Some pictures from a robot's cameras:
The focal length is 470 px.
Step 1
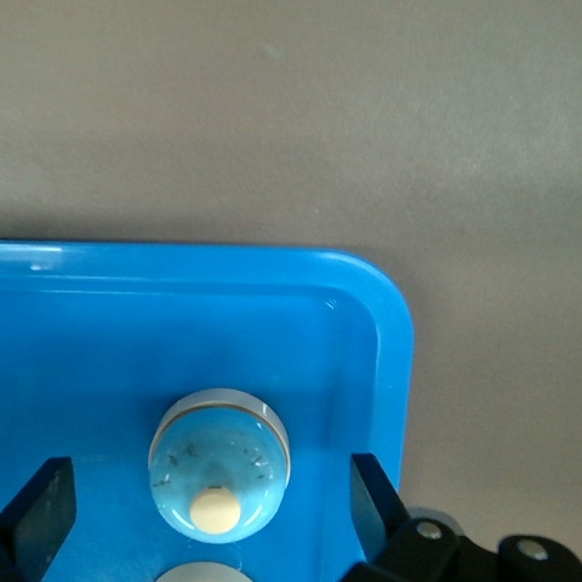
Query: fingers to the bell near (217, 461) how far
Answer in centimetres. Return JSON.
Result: {"estimate_cm": 2.4}
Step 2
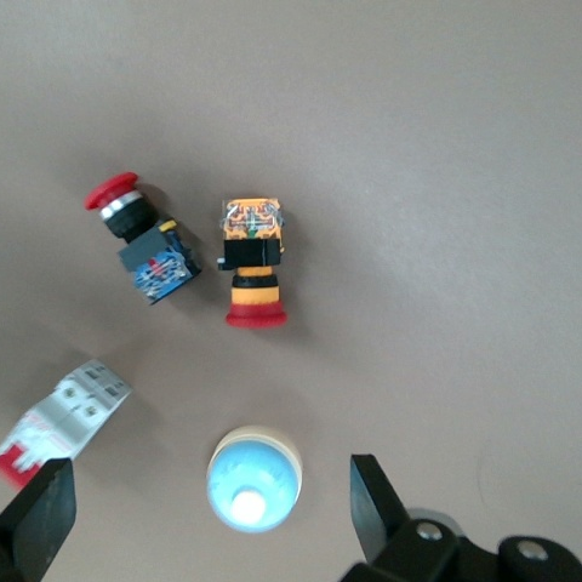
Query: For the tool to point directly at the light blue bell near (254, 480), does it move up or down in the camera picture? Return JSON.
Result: {"estimate": "down"}
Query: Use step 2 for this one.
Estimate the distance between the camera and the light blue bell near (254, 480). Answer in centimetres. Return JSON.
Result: {"estimate_cm": 29.1}
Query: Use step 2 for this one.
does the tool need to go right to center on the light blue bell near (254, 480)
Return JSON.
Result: {"estimate": true}
